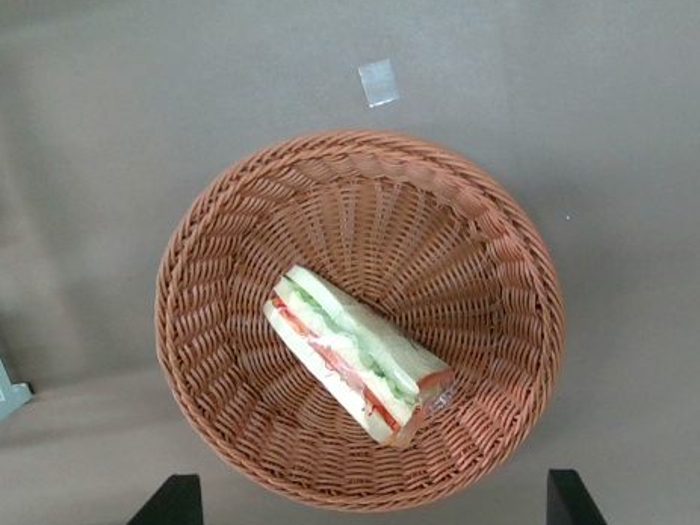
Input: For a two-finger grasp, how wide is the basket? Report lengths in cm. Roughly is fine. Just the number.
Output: 30
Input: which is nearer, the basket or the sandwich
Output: sandwich
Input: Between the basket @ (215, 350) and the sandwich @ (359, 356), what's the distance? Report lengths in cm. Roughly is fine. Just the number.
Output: 15
